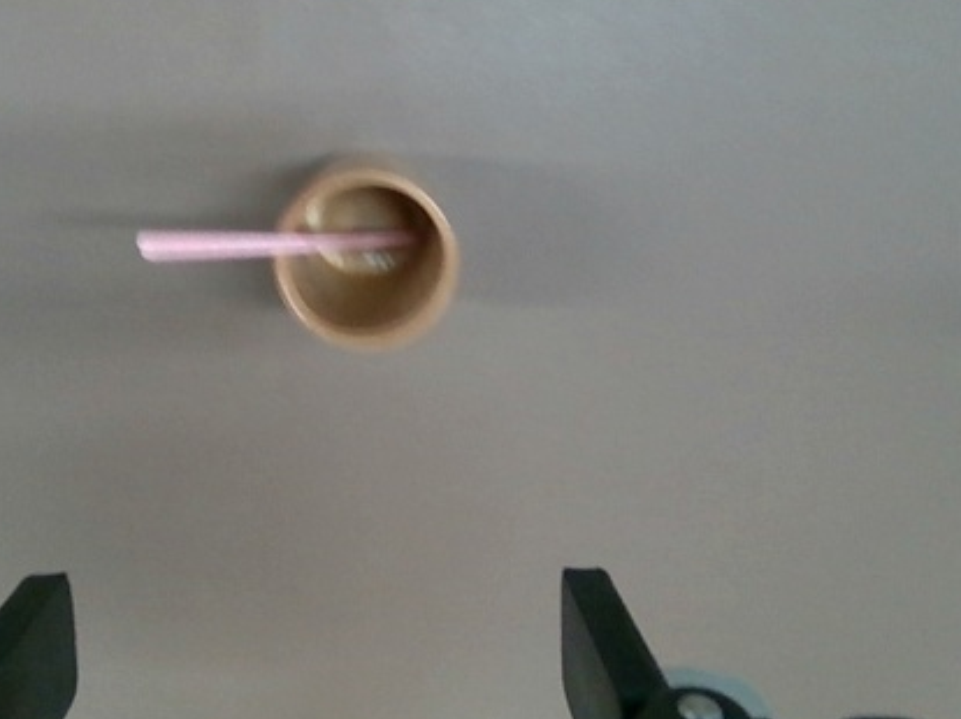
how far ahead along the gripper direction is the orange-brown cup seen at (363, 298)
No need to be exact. Around 32 cm.
